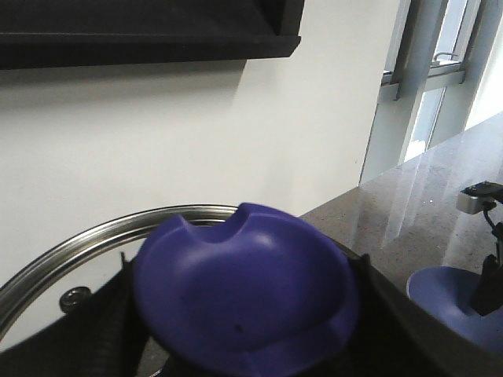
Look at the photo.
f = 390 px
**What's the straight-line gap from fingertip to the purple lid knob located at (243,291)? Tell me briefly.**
It measures 0.015 m.

